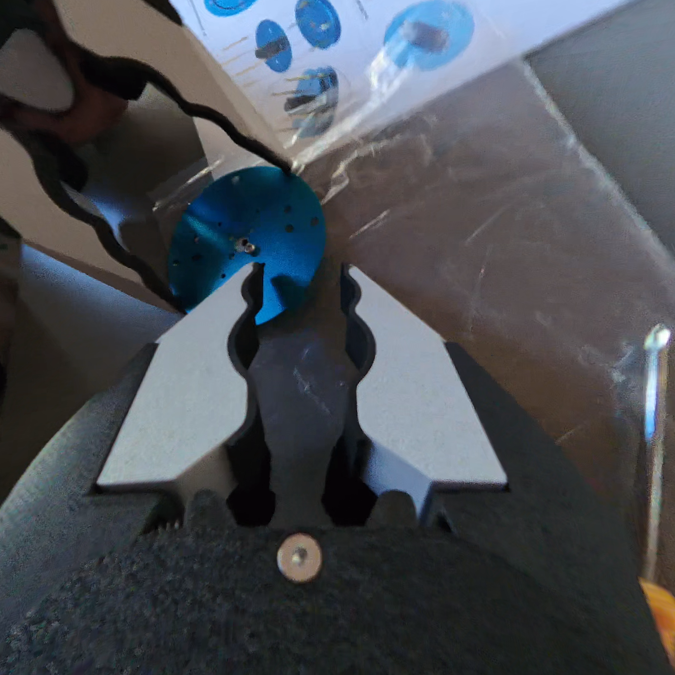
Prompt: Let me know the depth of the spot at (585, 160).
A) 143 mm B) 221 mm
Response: A

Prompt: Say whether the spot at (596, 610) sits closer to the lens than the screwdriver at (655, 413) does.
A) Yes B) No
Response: A

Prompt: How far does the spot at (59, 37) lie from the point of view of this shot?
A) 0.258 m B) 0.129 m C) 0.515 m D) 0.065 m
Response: B

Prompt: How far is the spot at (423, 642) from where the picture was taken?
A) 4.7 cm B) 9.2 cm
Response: A

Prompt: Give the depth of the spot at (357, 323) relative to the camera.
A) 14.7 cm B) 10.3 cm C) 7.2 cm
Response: B

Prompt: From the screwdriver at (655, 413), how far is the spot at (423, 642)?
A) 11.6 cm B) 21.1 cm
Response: A

